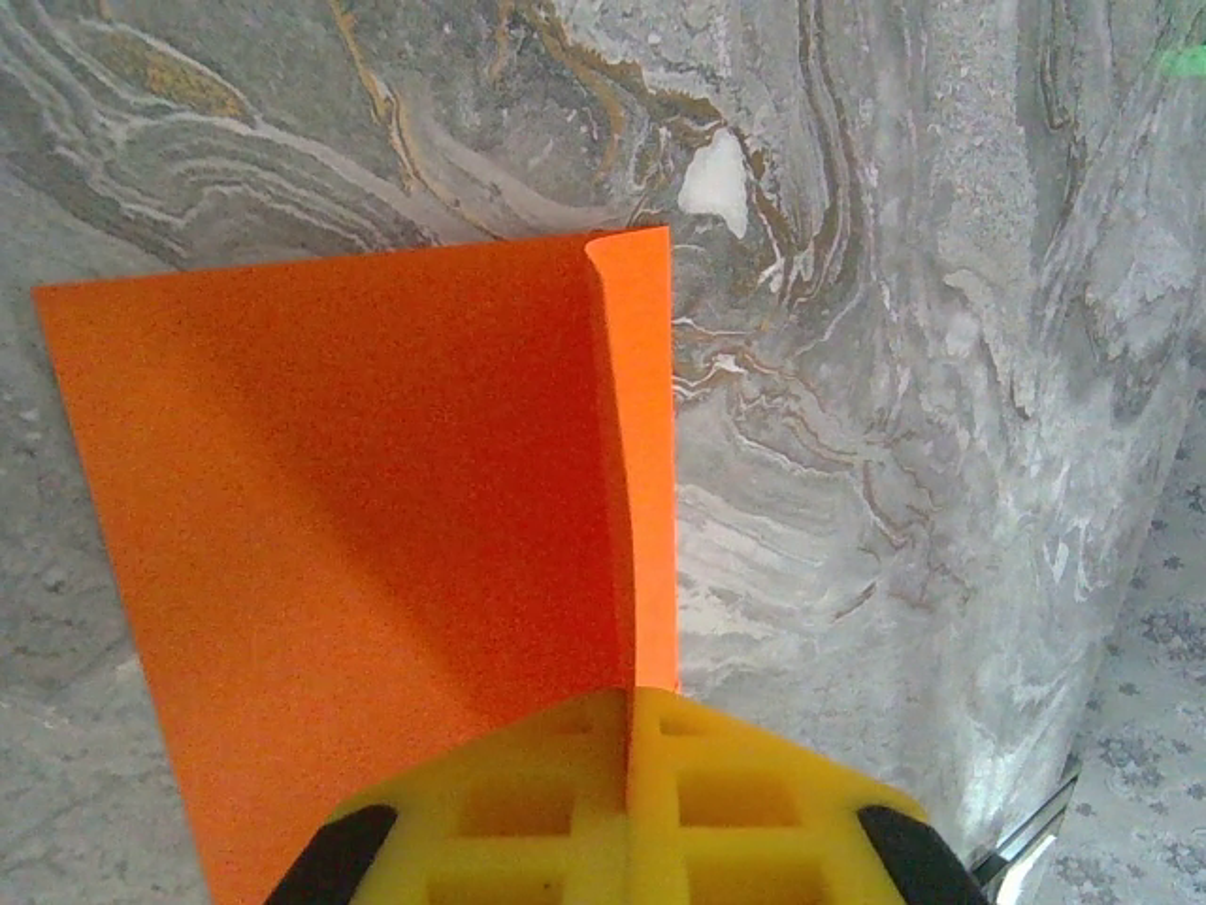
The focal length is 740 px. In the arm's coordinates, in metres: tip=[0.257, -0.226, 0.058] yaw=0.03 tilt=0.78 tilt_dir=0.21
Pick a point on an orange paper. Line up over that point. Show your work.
Orange paper: pixel (383, 472)
Where the gripper would land: (442, 607)
Gap right in the image ≈ -0.007 m
Gap up in the image ≈ 0.026 m
Image right, in the arm's axes = (cos(yaw), sin(yaw)) = (cos(0.03), sin(0.03)) = (1.000, 0.030)
Image up, in the arm's axes = (-sin(yaw), cos(yaw)) = (-0.030, 1.000)
Move = gap right × image right + gap up × image up = -0.007 × (1.000, 0.030) + 0.026 × (-0.030, 1.000) = (-0.008, 0.026) m
New position = tip + move = (0.257, -0.226) + (-0.008, 0.026) = (0.249, -0.200) m
Distance to move = √((-0.008)² + 0.026²) = 0.027 m
Lined up before the move (within 0.02 m)? 0.027 ≥ 0.02, so no
